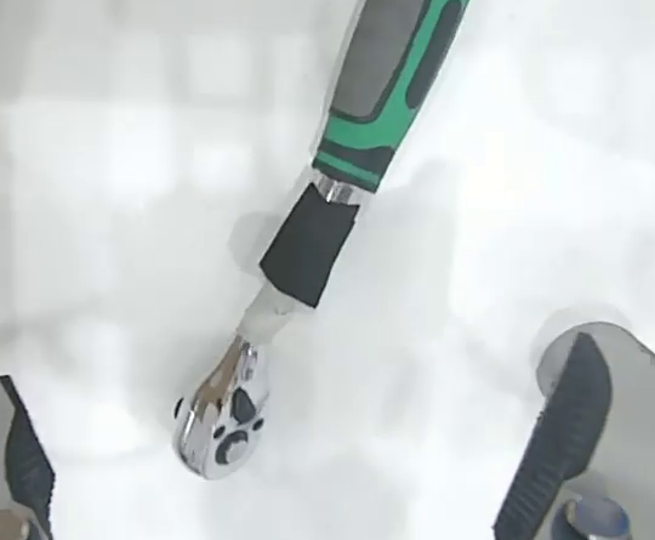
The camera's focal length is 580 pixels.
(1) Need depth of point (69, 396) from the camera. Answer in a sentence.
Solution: Along the camera's viewing axis, point (69, 396) is 237 mm out.
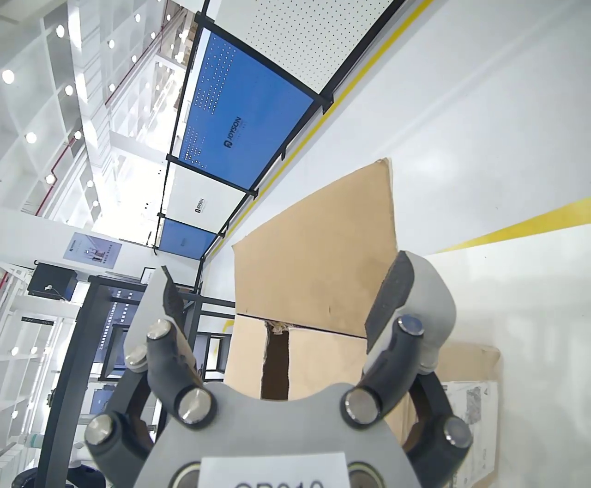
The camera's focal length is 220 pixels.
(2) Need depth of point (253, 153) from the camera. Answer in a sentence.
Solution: Along the camera's viewing axis, point (253, 153) is 2447 mm out.
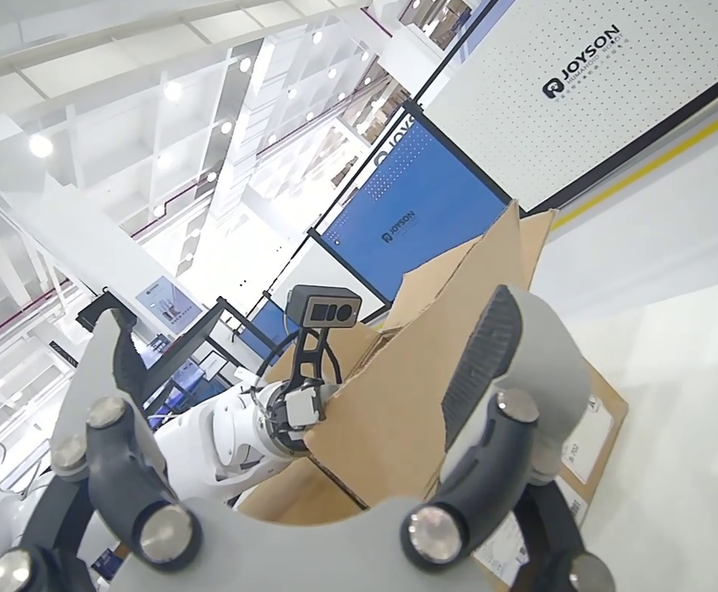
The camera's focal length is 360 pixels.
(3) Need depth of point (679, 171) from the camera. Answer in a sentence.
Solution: Along the camera's viewing axis, point (679, 171) is 1686 mm out.
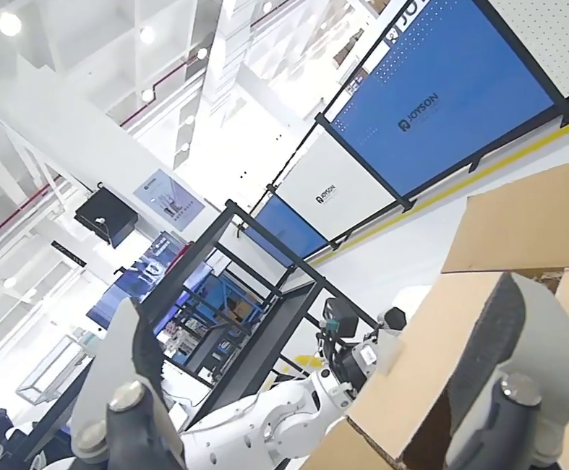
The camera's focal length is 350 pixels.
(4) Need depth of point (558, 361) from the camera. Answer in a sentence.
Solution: Along the camera's viewing axis, point (558, 361) is 67 mm out.
